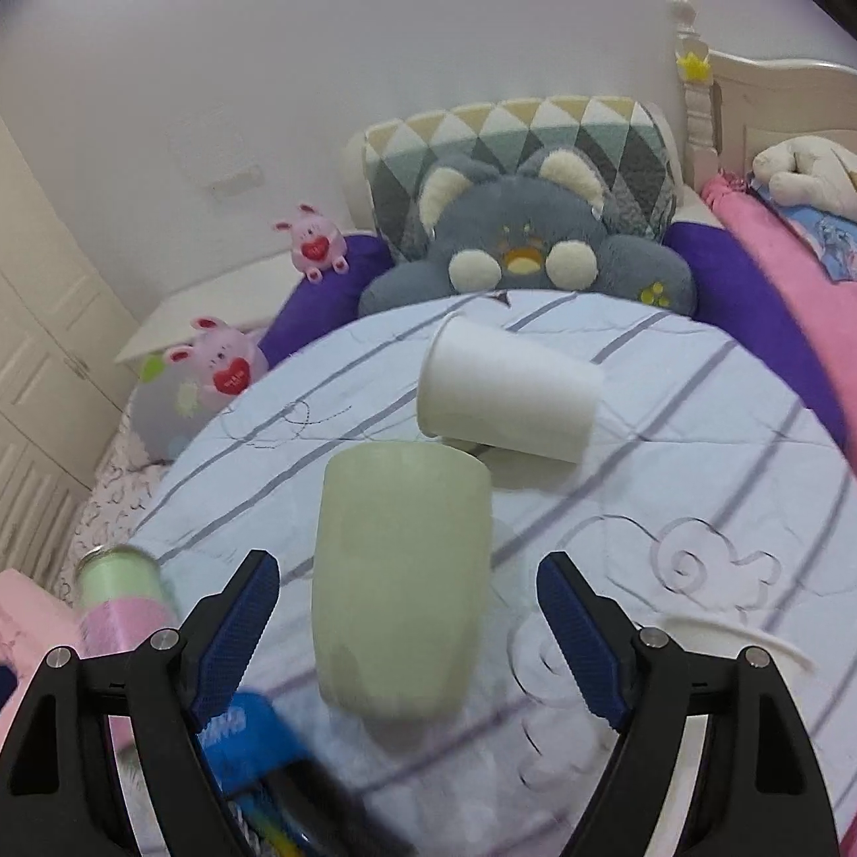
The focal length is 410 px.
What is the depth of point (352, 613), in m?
0.136
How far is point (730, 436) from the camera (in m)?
0.182
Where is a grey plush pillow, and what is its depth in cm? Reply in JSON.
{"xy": [517, 244], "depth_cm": 63.6}
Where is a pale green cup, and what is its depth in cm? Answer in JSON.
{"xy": [403, 583], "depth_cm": 13.6}
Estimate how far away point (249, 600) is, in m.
0.095
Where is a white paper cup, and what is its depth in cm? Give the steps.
Location: (506, 401)
Opposite edges: (420, 368), (595, 422)
Apparent size = sqrt((595 - 420)^2 + (422 - 368)^2) = 183 px
True size: about 8.7 cm
Distance = focal length * true size / apparent size = 410 * 8.7 / 183 = 19.5 cm
